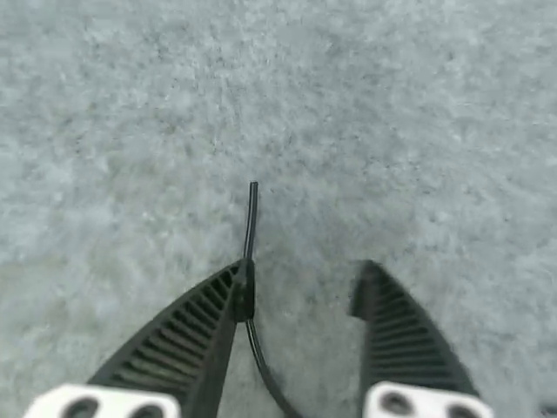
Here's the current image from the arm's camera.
> Please give distance of pixel <326, 161> from pixel <270, 158>. Report lengths in m.
0.029
> Along the viewing direction, how far away is pixel <326, 161>? Report lengths in m.
0.197
> If I'm looking through this camera, how far away is pixel <325, 131>? Report lengths in m.
0.199
> I'm trying to figure out how much farther back pixel <445, 102> is than pixel <81, 339>. Any idea? Report lengths in m.
0.051
